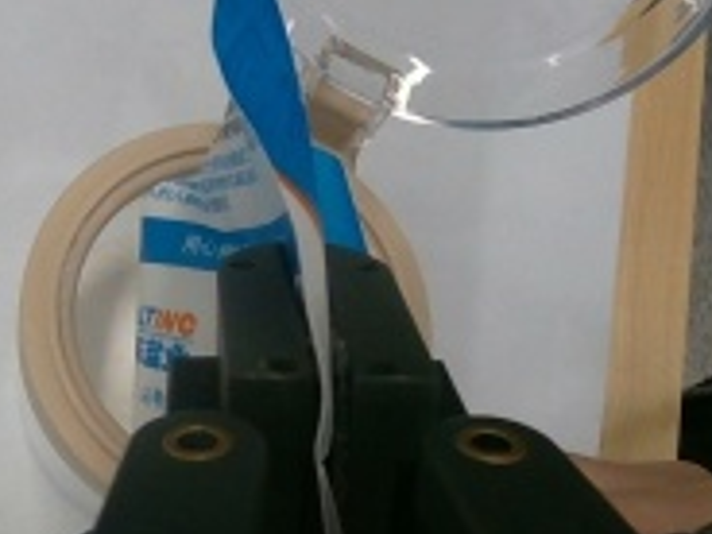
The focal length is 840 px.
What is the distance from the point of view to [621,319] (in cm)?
31.7

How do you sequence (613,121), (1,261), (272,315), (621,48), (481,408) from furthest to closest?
(613,121) → (481,408) → (1,261) → (621,48) → (272,315)

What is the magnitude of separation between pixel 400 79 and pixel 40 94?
14.0 centimetres

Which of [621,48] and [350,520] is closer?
[350,520]

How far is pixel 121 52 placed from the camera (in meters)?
0.268

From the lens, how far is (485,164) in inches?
12.20

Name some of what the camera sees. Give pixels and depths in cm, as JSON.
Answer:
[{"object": "beige tape roll", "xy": [75, 268], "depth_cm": 14.9}]

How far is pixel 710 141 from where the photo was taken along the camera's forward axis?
4.323ft

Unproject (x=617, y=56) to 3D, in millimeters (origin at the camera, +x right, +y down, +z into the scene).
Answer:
(42, -34, 147)

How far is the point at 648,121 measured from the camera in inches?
14.13

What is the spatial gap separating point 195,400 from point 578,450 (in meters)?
0.217

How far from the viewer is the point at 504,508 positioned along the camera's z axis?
2.72 inches

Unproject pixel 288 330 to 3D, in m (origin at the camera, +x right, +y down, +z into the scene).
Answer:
(-0.008, 0.007, 0.095)

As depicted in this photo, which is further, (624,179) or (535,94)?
(624,179)

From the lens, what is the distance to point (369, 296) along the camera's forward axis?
0.346 feet

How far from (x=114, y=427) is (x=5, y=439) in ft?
0.314

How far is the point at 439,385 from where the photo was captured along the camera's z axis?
0.287 feet

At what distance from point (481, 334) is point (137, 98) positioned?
5.35 inches
